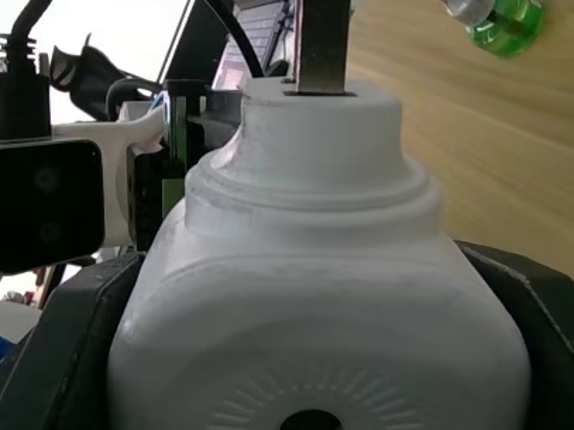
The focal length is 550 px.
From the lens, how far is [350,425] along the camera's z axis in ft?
0.242

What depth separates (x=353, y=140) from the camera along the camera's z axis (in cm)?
7.1

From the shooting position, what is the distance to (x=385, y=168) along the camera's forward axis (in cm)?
7.4

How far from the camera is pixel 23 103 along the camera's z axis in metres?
0.158

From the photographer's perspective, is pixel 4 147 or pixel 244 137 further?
pixel 4 147

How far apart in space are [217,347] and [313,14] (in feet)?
0.153

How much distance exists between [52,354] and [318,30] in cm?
5.5

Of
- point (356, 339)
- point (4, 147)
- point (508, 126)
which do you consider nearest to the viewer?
point (356, 339)

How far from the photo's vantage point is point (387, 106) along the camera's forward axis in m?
0.072

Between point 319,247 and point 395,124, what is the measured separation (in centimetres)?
2.0

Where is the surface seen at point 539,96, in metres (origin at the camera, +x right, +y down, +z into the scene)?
(0.167, -0.079, 0.373)

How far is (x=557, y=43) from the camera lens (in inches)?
14.61

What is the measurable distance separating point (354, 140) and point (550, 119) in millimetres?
333

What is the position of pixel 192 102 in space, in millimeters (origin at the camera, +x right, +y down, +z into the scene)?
(-33, -39, 188)

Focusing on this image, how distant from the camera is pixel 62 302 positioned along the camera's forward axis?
7.5 centimetres

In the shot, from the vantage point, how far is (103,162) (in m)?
0.183

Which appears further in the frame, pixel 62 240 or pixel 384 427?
pixel 62 240

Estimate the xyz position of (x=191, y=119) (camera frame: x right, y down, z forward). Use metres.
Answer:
(-0.033, -0.033, 0.188)

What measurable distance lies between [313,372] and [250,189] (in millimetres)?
25

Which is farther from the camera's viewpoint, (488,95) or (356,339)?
(488,95)

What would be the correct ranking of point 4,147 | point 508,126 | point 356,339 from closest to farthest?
point 356,339
point 4,147
point 508,126

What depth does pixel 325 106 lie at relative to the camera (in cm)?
6.9

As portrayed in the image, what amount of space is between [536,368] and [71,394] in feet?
0.191
